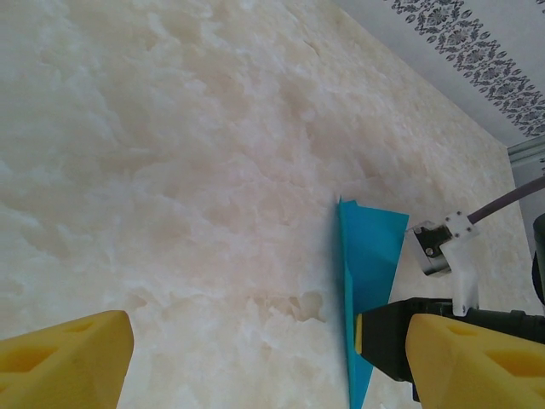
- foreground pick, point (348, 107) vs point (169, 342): Point (169, 342).
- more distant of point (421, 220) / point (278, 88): Point (421, 220).
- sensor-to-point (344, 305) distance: 12.8 inches.
